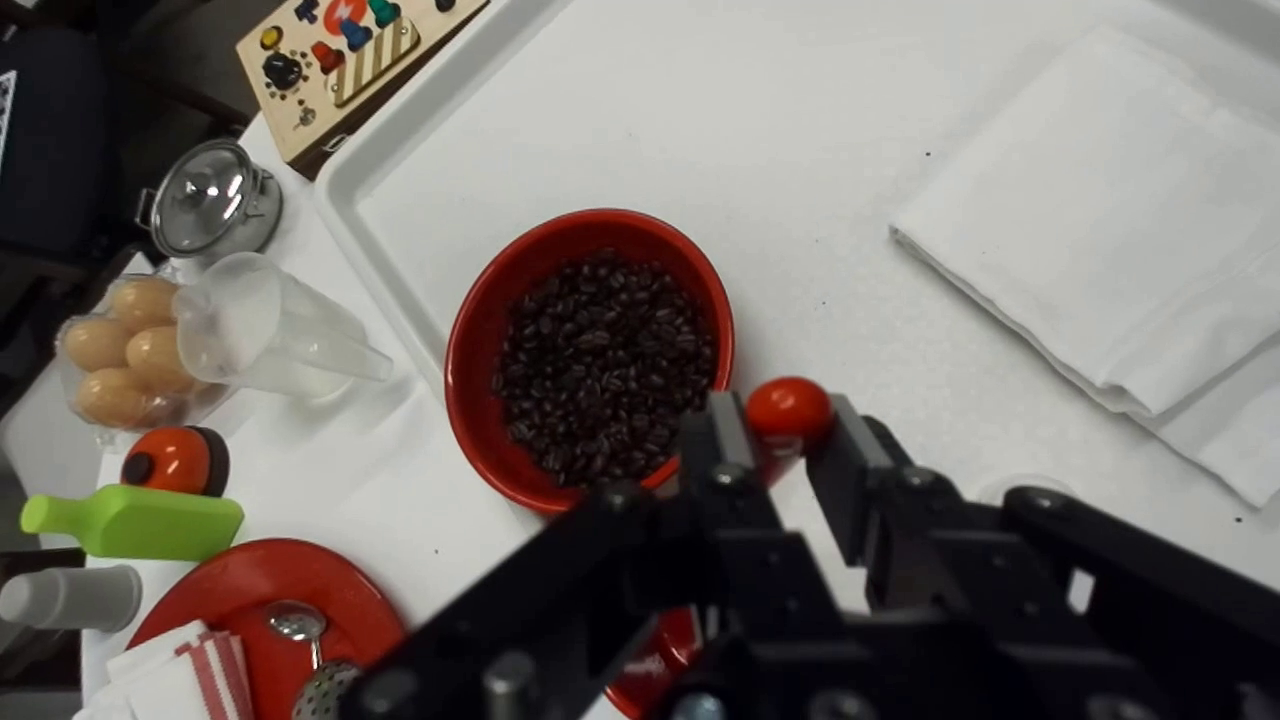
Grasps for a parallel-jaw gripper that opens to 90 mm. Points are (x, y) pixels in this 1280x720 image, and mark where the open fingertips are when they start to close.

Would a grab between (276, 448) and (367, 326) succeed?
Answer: No

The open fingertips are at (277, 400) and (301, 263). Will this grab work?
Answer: Yes

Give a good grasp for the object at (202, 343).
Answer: [[281, 397], [291, 263]]

